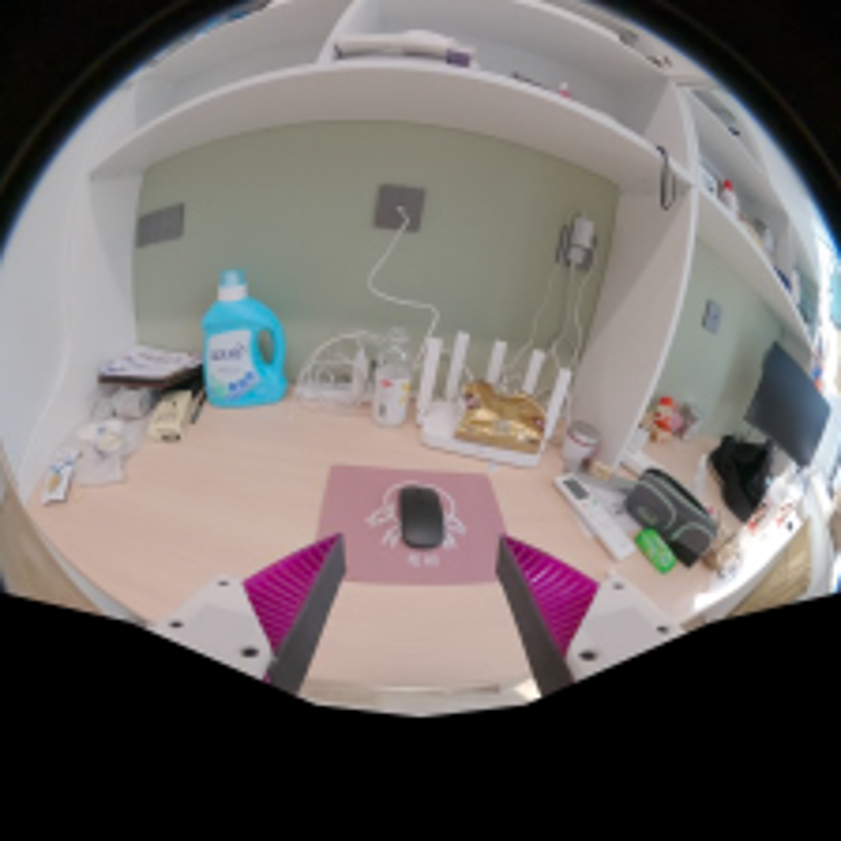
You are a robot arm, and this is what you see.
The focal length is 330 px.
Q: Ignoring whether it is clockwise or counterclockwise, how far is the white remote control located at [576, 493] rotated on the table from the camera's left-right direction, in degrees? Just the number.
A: 72
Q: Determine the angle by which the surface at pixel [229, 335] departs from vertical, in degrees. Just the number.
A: 4
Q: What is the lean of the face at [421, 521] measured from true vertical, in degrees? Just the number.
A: 86
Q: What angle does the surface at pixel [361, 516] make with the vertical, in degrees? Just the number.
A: 89
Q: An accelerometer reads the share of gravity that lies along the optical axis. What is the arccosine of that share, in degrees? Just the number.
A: 58
